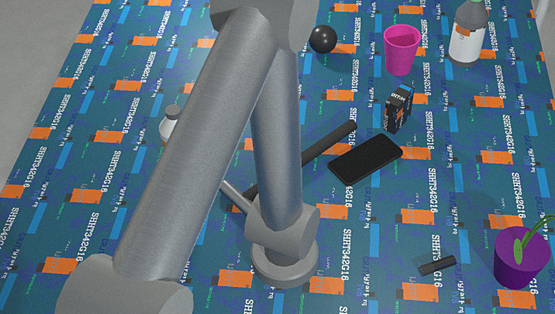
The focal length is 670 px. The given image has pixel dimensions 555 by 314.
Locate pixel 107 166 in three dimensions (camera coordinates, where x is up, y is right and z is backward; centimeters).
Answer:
(-1.9, -34.6, -136.1)

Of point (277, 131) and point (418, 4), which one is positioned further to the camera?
point (418, 4)

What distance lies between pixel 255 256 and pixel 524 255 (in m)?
0.447

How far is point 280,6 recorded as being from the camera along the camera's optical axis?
0.721m

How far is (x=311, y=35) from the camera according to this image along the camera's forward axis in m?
1.531

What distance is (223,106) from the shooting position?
2.270 ft

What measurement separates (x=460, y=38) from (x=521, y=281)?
589mm

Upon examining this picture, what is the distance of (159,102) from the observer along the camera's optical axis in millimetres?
1479

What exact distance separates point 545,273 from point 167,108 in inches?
29.04

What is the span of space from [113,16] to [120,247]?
1169mm

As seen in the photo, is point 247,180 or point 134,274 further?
point 247,180

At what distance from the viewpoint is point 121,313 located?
60.3 cm

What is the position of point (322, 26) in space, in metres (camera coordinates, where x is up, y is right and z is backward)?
(0.297, 0.102, -1.528)

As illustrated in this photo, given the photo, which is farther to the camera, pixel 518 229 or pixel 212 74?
pixel 518 229

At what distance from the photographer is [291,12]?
0.719 meters

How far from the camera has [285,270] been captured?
1139 mm

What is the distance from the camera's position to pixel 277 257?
1125 mm
